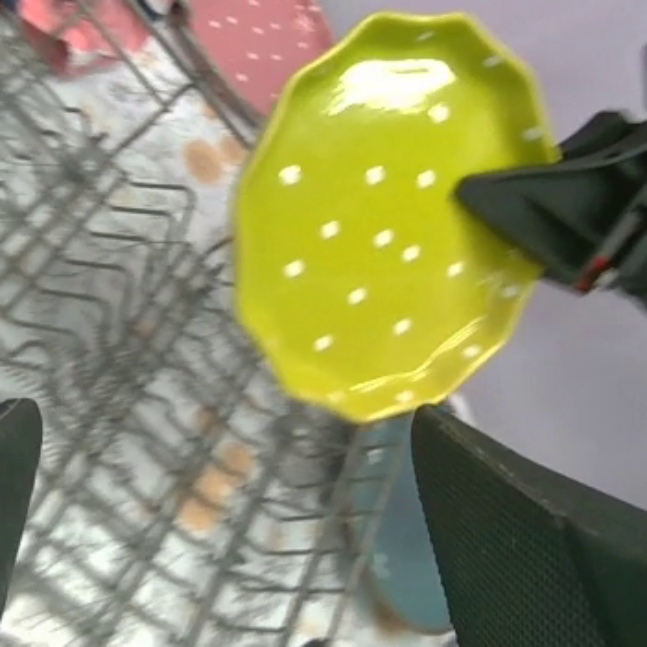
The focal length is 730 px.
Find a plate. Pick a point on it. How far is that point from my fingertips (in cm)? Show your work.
Where the fingertips would meet: pixel (220, 418), depth: about 14.9 cm
Plate: pixel (378, 295), depth: about 36.2 cm
Forward = object depth - fingertip depth = 36.2 - 14.9 = 21.3 cm
Right of the fingertips: about 7.7 cm
Down from the fingertips: about -3.6 cm
Total distance = sqrt(forward^2 + right^2 + down^2) = sqrt(21.3^2 + 7.7^2 + (-3.6)^2) = 22.9 cm
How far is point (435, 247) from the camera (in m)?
0.37
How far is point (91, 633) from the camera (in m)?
0.42
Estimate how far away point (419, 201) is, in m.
0.36
